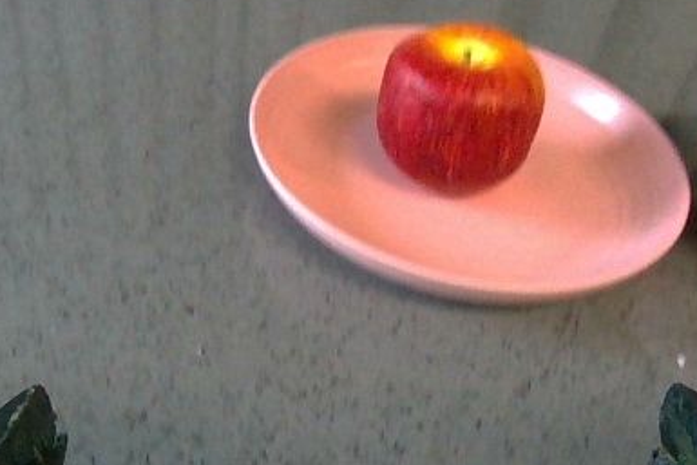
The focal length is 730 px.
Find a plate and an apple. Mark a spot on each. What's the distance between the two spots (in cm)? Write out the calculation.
Plate: pixel (592, 210), depth ≈ 32.0 cm
Apple: pixel (464, 89), depth ≈ 27.8 cm
Offset across the image ≈ 8.1 cm
Depth offset = 32.0 - 27.8 = 4.2 cm
Distance = √(offset across the image² + depth offset²) = √(8.1² + 4.2²) = 9.1 cm
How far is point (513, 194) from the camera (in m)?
0.33
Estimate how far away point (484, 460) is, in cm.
23.2
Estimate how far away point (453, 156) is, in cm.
29.3
